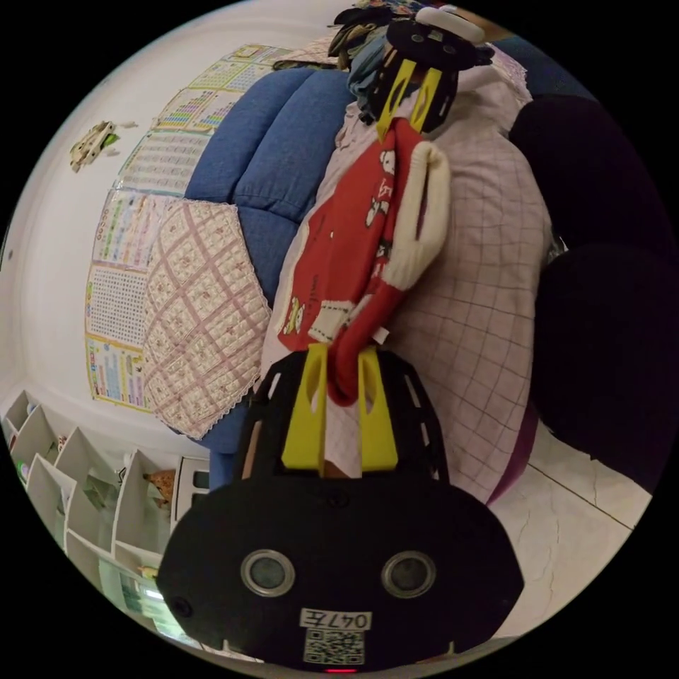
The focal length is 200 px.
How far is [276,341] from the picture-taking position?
2.229ft

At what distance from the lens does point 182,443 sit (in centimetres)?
124.7

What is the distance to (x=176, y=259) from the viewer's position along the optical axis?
25.22 inches

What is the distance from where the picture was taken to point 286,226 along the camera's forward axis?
2.526 feet

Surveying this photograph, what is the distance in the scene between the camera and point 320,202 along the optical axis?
64.8 cm

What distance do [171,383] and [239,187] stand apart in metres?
1.010

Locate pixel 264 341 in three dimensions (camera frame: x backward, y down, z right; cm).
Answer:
(-81.3, -2.5, -33.7)

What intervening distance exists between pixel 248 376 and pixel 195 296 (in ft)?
1.415

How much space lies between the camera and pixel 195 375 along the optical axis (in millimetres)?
793

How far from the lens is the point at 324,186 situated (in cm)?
64.8

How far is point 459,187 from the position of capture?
181 millimetres

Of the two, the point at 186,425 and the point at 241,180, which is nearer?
the point at 241,180

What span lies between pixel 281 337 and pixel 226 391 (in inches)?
18.15

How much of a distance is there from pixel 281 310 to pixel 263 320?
0.153m

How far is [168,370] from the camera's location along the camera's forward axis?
0.772 metres

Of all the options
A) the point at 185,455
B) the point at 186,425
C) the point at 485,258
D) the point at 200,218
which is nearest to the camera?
the point at 485,258

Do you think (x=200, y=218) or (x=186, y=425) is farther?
(x=186, y=425)

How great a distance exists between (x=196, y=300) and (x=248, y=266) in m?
0.276

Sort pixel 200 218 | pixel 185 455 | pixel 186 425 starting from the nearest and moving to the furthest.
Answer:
1. pixel 200 218
2. pixel 186 425
3. pixel 185 455

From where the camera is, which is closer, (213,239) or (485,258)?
(485,258)

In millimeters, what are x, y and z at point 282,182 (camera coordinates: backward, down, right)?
(-658, -708, -263)

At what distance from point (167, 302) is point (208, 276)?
25.5 centimetres

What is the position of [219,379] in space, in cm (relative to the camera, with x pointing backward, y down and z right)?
(-81.0, 14.9, -57.4)
